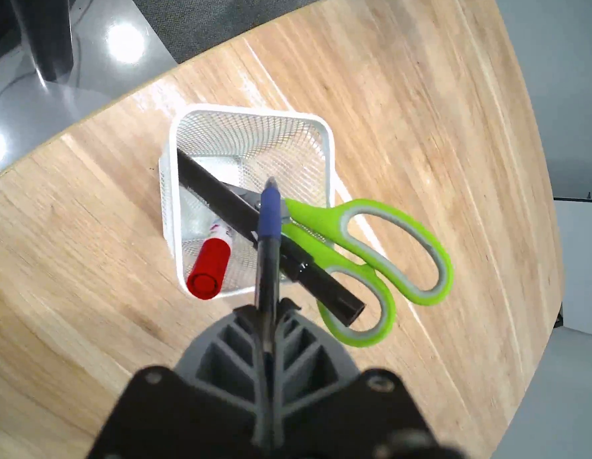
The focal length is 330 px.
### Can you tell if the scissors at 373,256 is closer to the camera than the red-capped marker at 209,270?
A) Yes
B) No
B

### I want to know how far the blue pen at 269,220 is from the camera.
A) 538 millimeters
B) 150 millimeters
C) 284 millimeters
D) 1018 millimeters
B

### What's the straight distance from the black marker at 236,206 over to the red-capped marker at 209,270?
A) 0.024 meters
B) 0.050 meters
B

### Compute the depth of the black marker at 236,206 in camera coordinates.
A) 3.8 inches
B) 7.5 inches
B

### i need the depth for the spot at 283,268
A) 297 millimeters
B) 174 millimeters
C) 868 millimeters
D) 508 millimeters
B

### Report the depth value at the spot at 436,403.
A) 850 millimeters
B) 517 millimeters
B

